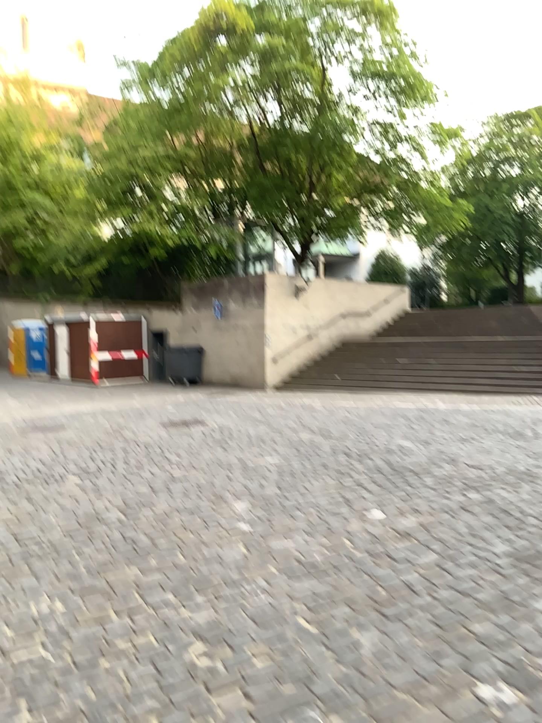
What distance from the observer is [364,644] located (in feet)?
8.98

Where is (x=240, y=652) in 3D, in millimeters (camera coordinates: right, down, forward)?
(-143, 1305, 2689)

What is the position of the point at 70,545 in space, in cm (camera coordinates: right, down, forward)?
(-139, 128, 416)

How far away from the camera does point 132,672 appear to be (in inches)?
101

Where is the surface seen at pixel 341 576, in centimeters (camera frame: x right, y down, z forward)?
(40, 125, 347)

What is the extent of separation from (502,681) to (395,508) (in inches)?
90.2

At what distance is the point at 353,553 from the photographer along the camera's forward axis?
3801 millimetres

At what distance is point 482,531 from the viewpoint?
161 inches

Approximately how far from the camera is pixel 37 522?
4.68 metres

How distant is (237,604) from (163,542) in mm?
1135

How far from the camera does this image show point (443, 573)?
345 centimetres

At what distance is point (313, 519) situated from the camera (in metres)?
4.49

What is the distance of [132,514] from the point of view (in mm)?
4781

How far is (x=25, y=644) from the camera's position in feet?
9.31
